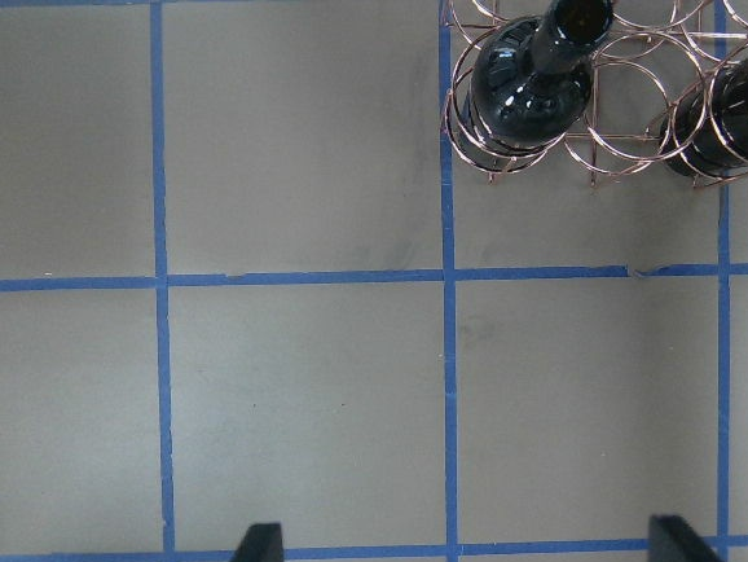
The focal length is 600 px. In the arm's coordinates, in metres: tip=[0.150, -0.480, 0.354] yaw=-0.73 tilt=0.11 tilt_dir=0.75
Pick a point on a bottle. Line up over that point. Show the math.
Bottle: at (531, 89)
Going straight down, the gripper lands at: (429, 386)
Gap right in the image ≈ 0.053 m
Gap up in the image ≈ 0.182 m
Image right, in the arm's axes = (cos(yaw), sin(yaw)) = (cos(-0.73), sin(-0.73)) = (0.745, -0.667)
Image up, in the arm's axes = (-sin(yaw), cos(yaw)) = (0.667, 0.745)
Move = gap right * image right + gap up * image up = 0.053 * (0.745, -0.667) + 0.182 * (0.667, 0.745) = (0.161, 0.100) m
New position = tip + move = (0.150, -0.480) + (0.161, 0.100) = (0.311, -0.380) m
Distance to move = sqrt(0.161^2 + 0.100^2) = 0.190 m
Lined up before moving (within 0.02 m)? 0.190 >= 0.02, so no
